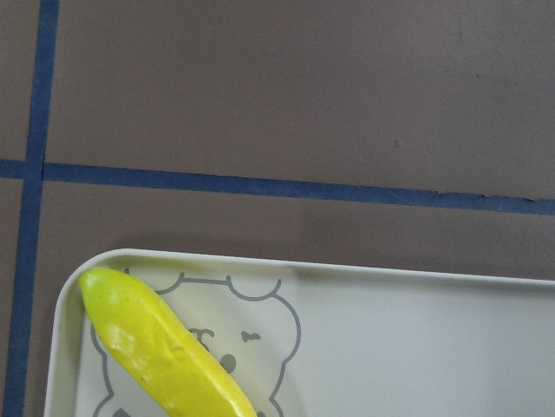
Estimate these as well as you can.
Q1. Camera distance of the spot at pixel (x=194, y=248)? [mm] Say it as you would aloud.
A1. two hundred twenty-seven millimetres

Q2. Estimate the distance between the camera and the spot at pixel (x=431, y=338). [mm] Say it as you would aloud.
A2. two hundred forty-two millimetres

Q3. Estimate how far the spot at pixel (x=161, y=277) lies from the spot at pixel (x=245, y=107) in the physical scene. [mm] Say it as you would aloud.
A3. one hundred eight millimetres

